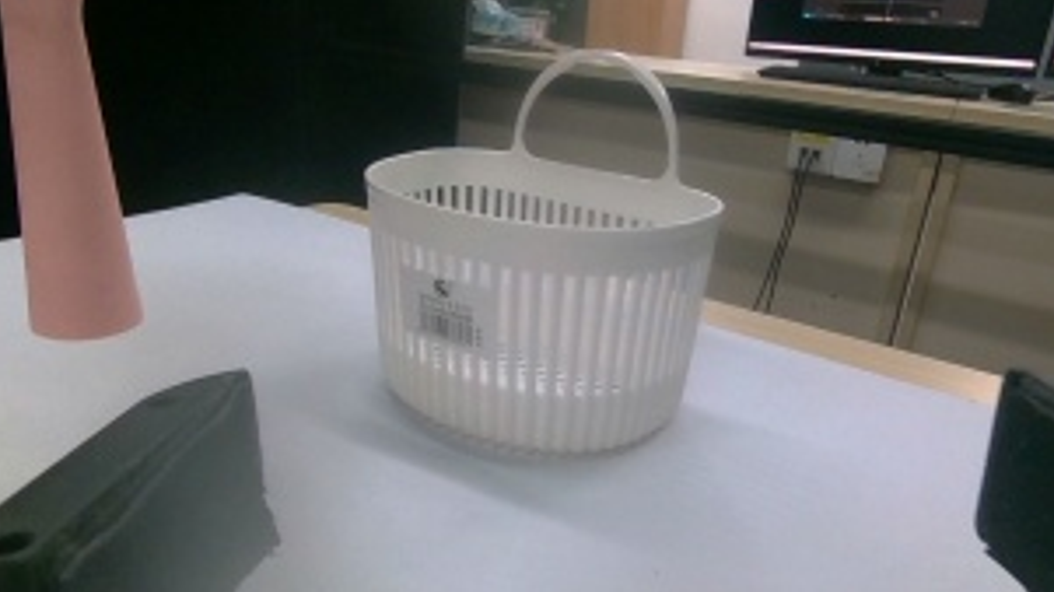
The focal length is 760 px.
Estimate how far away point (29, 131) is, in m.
0.20
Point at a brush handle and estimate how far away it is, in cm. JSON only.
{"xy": [64, 155], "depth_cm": 20.9}
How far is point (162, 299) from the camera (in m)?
0.45
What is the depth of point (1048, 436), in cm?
7.9
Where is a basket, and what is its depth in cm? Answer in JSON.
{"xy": [544, 299], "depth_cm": 28.5}
